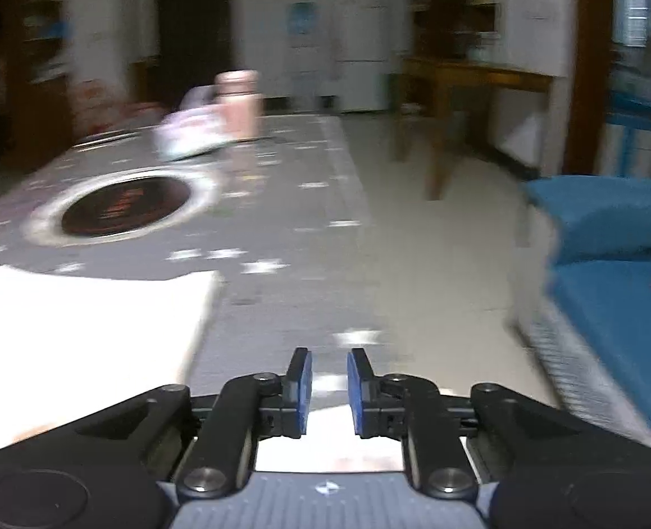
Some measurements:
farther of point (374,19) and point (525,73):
Point (374,19).
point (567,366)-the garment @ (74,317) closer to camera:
The garment @ (74,317).
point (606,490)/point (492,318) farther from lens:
Point (492,318).
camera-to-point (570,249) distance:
0.942 meters.
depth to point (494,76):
1.931 meters.
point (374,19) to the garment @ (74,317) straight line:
4.562 meters.
